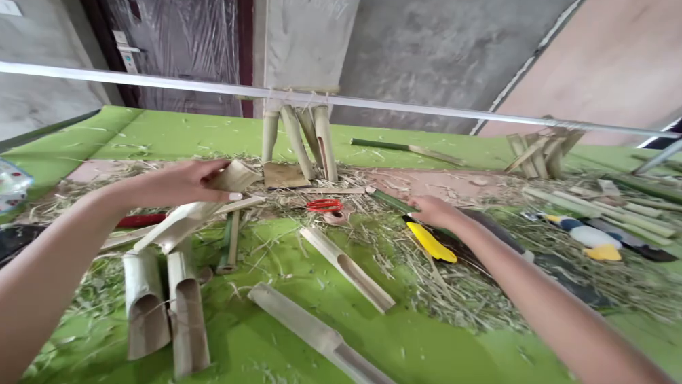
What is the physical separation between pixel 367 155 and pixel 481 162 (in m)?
0.550

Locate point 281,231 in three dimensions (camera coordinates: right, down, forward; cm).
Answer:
(-11.5, 9.8, 41.1)

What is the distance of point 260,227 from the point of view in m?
0.406

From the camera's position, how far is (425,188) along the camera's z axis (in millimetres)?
711

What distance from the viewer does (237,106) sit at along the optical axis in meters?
1.665

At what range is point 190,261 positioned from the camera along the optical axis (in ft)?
0.933

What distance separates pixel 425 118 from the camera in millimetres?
2531

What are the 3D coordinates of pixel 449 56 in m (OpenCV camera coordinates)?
(0.969, -1.631, 1.973)

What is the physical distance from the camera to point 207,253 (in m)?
0.330

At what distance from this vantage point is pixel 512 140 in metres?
0.939

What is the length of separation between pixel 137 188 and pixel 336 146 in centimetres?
77.3

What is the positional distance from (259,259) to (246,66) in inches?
70.02

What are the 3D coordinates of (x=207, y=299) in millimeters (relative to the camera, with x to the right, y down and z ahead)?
(-177, 188, 279)

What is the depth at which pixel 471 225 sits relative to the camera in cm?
37.3

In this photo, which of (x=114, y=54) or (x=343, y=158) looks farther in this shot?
(x=114, y=54)

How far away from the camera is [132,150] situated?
21.57 inches

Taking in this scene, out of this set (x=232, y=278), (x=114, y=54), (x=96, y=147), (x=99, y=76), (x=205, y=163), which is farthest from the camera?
(x=114, y=54)

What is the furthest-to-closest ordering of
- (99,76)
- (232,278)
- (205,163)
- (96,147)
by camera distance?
1. (96,147)
2. (99,76)
3. (232,278)
4. (205,163)

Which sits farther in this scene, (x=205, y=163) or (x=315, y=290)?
(x=315, y=290)

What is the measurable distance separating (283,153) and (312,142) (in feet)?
0.617

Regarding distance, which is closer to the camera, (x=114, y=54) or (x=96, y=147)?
(x=96, y=147)

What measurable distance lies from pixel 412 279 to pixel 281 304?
220 millimetres

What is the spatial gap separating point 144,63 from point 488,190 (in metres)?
2.170
